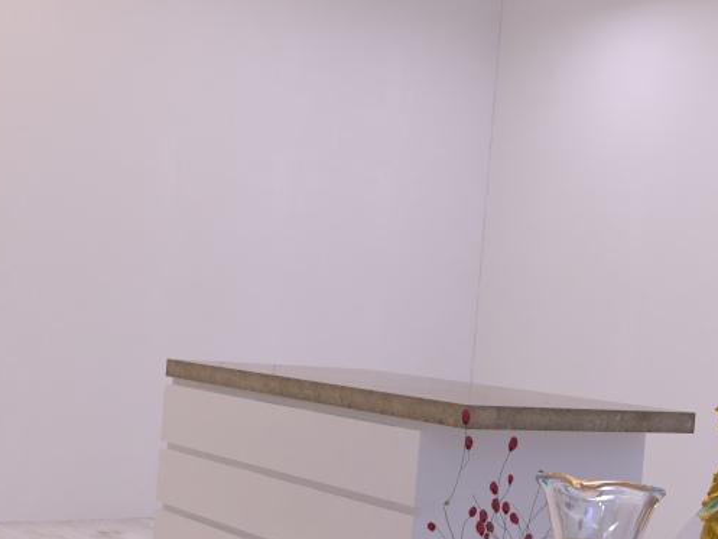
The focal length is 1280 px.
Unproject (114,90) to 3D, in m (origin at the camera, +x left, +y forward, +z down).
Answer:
(1.07, 5.66, -0.78)

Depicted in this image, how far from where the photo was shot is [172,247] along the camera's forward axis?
19.2 feet

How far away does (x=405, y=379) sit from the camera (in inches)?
126

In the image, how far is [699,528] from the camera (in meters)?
1.66

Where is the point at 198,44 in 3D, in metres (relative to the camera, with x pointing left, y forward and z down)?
(0.73, 5.91, -1.03)

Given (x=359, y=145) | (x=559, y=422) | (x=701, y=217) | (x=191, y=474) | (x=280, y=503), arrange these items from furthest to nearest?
(x=359, y=145) → (x=701, y=217) → (x=191, y=474) → (x=280, y=503) → (x=559, y=422)

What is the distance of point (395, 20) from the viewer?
658 cm

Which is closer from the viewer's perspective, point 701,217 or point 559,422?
point 559,422

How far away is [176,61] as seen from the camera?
19.2 ft

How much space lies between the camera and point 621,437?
280cm

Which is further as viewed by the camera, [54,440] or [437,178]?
[437,178]

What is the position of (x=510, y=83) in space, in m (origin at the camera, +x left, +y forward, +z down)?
(-0.81, 6.91, -0.99)

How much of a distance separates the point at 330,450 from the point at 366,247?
12.6 ft

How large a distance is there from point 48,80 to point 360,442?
3.37 meters

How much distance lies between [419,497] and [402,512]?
0.06m

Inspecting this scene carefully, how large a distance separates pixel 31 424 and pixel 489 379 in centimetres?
252

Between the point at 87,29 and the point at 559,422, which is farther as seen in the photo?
the point at 87,29

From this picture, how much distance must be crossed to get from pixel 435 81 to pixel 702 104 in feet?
4.84

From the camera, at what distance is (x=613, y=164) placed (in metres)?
6.27

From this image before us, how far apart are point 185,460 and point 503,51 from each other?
14.2 feet

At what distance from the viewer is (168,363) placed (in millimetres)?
3281

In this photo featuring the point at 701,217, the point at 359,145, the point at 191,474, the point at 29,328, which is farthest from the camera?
the point at 359,145

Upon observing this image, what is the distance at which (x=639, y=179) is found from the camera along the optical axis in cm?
613
